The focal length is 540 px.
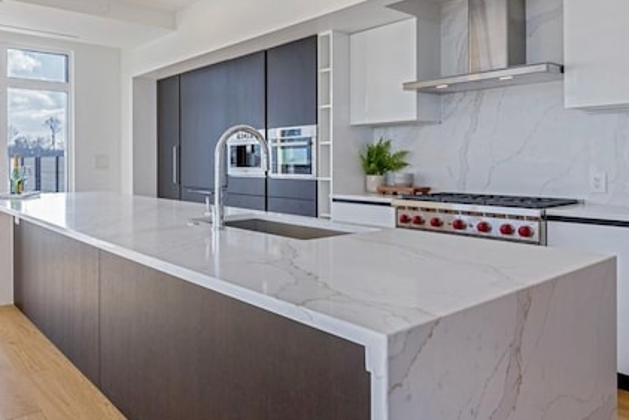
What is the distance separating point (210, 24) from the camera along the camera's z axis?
188 inches

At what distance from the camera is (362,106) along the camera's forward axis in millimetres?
4079

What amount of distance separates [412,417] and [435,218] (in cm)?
243

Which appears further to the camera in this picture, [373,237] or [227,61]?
[227,61]

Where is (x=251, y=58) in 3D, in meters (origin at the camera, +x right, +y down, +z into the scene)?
(-0.59, -1.39, 4.86)

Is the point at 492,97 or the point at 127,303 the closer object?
the point at 127,303

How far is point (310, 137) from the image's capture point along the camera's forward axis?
14.0 ft

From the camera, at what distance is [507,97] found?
3606 mm

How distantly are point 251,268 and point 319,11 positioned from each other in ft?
9.09

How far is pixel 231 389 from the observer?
1.54 metres

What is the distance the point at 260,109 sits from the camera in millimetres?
4753

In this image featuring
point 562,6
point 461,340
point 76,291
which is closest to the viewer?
point 461,340

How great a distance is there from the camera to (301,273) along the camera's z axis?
50.6 inches

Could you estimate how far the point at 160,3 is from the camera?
4968mm

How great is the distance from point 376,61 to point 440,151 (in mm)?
809

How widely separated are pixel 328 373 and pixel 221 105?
440cm

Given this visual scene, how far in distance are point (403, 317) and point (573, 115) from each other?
2837 mm

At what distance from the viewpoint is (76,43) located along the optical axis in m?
5.99

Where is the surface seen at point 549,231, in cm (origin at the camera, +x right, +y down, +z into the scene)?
(120, 11, 286)

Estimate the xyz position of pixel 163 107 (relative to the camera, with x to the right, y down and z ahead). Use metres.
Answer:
(-1.83, -1.23, 6.34)

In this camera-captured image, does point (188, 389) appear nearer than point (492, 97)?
Yes

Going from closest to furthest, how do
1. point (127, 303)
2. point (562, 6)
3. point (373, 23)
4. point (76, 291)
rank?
point (127, 303), point (76, 291), point (562, 6), point (373, 23)

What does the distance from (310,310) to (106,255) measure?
1587 millimetres
